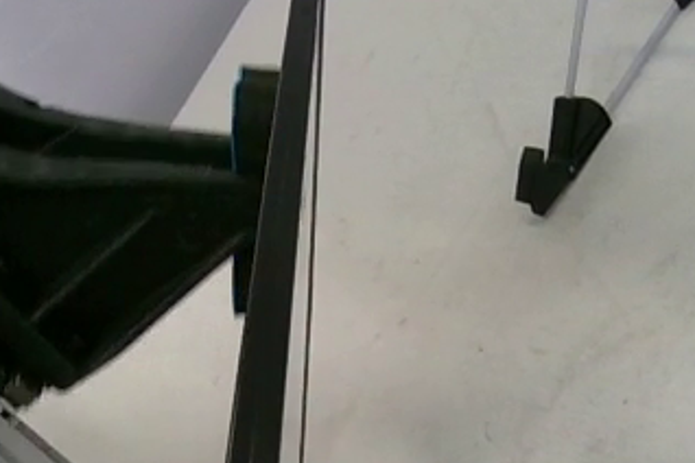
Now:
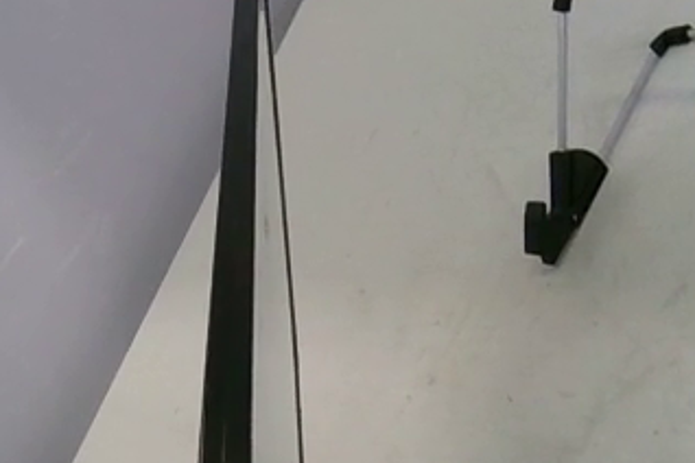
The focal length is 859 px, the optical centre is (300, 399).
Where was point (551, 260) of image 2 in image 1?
[541, 211]
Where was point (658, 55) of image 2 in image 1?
[681, 7]
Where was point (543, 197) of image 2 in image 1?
[541, 144]
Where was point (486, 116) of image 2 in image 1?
[492, 50]
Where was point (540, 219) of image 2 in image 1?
[536, 166]
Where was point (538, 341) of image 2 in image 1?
[518, 294]
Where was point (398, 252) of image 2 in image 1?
[384, 182]
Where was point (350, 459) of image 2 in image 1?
[311, 391]
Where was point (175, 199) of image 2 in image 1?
[157, 98]
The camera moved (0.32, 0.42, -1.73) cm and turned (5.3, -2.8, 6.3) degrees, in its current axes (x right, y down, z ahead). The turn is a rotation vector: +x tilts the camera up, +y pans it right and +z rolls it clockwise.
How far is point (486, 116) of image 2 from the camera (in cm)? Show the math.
In image 1: (492, 50)
Lens distortion: small
Without the rotation = (492, 50) rotated by (-5.3, 2.8, -6.3) degrees = (495, 116)
Disparity in x = 495 - 486 = 9 px, too small to triangulate
Depth: about 63.9 cm
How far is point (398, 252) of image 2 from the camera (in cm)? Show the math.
In image 1: (384, 182)
Lens distortion: small
Without the rotation = (384, 182) rotated by (-5.3, 2.8, -6.3) degrees = (405, 254)
Disparity in x = 405 - 398 = 7 px, too small to triangulate
Depth: about 64.4 cm
